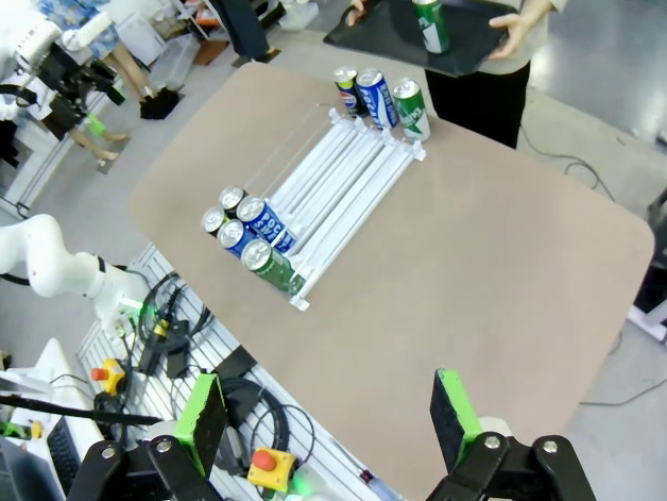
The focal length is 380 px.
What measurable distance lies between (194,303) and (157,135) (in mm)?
2356

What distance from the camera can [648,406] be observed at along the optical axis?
1028mm

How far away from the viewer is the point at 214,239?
0.837 meters

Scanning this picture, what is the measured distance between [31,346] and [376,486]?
325.4cm

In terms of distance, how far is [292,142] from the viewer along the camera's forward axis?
0.869 m

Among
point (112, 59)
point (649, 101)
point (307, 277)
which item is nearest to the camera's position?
point (307, 277)

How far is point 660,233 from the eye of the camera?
1.088 metres

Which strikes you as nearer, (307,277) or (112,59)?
(307,277)

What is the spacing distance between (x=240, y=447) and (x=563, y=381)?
2.095 ft

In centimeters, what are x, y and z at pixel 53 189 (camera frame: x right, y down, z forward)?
(-298.1, -66.1, 333.1)

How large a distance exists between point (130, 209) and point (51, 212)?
308.4cm

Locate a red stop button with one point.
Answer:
(262,462)

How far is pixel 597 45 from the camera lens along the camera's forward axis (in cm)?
172.0

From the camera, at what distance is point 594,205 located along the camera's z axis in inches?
22.14

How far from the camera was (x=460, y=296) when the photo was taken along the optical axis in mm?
592

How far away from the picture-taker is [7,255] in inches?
24.98

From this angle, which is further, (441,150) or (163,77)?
(163,77)

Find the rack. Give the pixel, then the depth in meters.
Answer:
[336,174], 0.774 meters

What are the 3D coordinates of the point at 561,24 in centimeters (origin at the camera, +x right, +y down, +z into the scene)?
(144.9, -145.2, 186.8)
